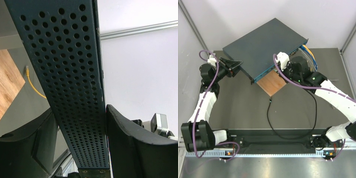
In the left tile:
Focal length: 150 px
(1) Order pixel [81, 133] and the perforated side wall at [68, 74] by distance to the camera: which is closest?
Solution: perforated side wall at [68, 74]
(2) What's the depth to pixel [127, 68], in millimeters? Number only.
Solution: 926
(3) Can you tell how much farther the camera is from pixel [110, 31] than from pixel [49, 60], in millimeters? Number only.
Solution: 848
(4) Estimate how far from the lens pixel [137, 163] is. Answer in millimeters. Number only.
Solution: 61
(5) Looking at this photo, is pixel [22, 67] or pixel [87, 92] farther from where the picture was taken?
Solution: pixel [22, 67]
